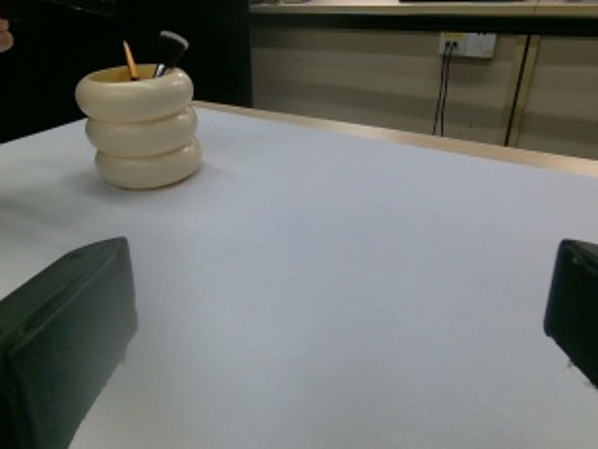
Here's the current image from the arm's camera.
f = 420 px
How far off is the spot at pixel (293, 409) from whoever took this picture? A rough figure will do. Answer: Its depth is about 19 centimetres.
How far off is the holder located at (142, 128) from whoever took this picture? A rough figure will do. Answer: Its depth is about 36 centimetres.
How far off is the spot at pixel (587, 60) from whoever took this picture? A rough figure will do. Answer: Its depth is about 125 centimetres.
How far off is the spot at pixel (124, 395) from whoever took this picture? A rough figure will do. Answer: Its depth is about 20 centimetres.
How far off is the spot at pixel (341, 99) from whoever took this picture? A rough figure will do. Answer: Its depth is about 167 centimetres.
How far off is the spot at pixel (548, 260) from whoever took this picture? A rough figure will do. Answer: Its depth is about 28 centimetres.
